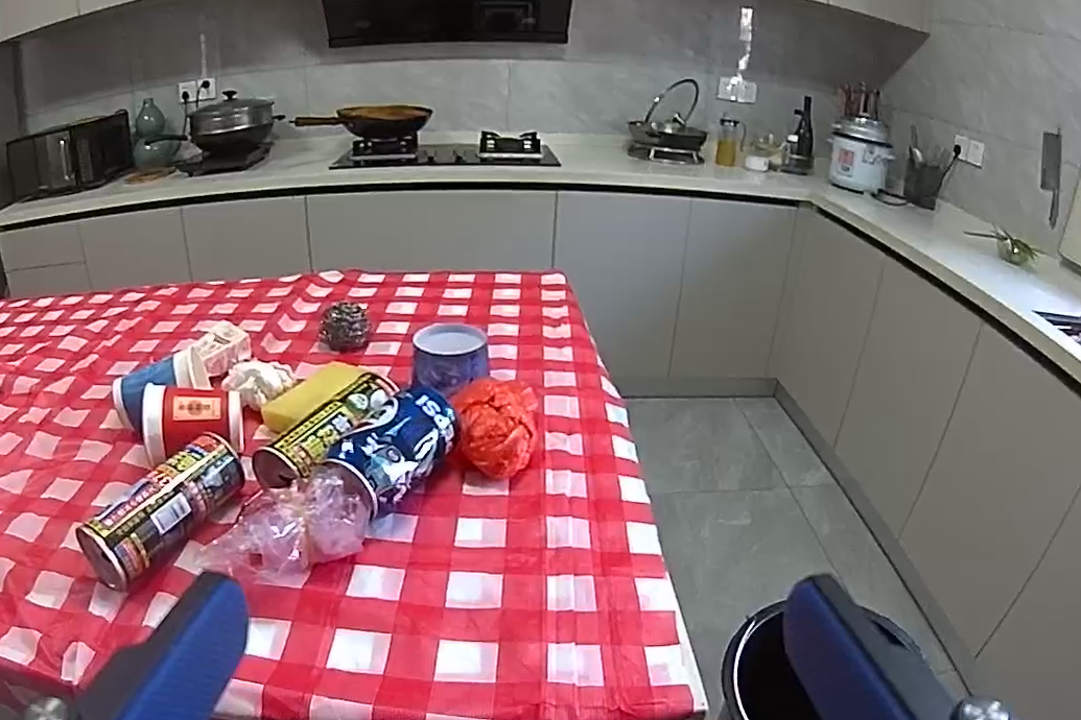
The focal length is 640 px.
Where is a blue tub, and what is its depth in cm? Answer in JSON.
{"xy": [448, 355], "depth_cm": 55.0}
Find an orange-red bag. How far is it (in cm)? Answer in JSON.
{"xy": [493, 423], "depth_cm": 47.7}
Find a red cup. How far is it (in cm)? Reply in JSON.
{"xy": [192, 412], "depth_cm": 45.1}
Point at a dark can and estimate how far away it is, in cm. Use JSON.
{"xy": [161, 511], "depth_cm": 36.8}
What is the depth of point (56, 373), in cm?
60.1
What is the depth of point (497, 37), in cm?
199.9
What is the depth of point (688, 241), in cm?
193.0
